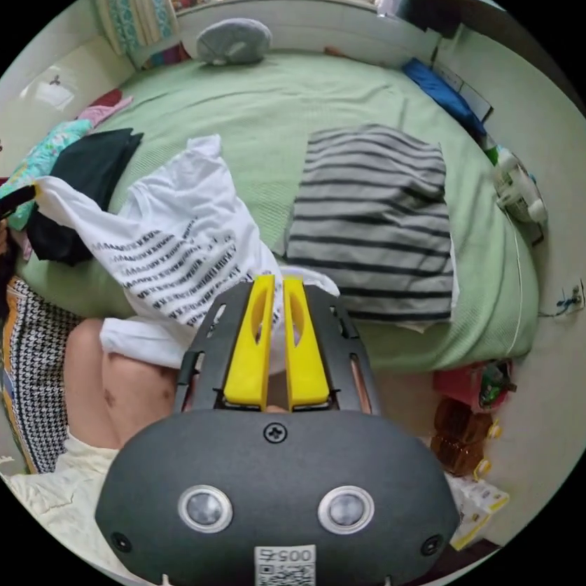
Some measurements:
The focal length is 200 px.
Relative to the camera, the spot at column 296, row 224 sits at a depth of 29 centimeters.
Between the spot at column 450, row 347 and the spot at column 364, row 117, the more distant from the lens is the spot at column 364, row 117.
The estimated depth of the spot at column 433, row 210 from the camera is 29 centimeters.
